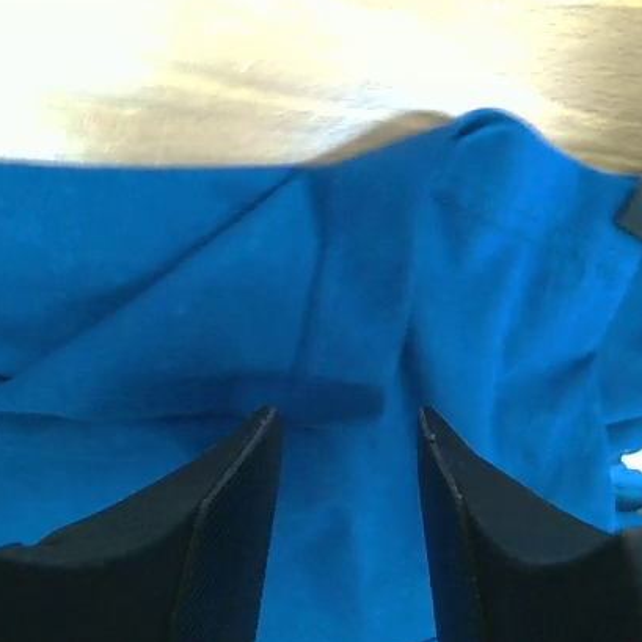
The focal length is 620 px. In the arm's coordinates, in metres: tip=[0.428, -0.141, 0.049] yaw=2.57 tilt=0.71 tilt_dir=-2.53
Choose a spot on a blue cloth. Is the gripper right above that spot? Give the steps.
Blue cloth: at (76, 327)
Where the gripper would land: (335, 408)
Gap right in the picture ≈ -0.059 m
Gap up in the picture ≈ 0.024 m
Picture right, in the arm's axes = (cos(yaw), sin(yaw)) = (cos(2.57), sin(2.57)) = (-0.841, 0.541)
Picture up, in the arm's axes = (-sin(yaw), cos(yaw)) = (-0.541, -0.841)
Move = gap right × picture right + gap up × picture up = -0.059 × (-0.841, 0.541) + 0.024 × (-0.541, -0.841) = (0.037, -0.052) m
New position = tip + move = (0.428, -0.141) + (0.037, -0.052) = (0.465, -0.193) m
Length of the move = √(0.037² + (-0.052)²) = 0.064 m
Lined up (within 0.02 m)? 0.064 ≥ 0.02, so no
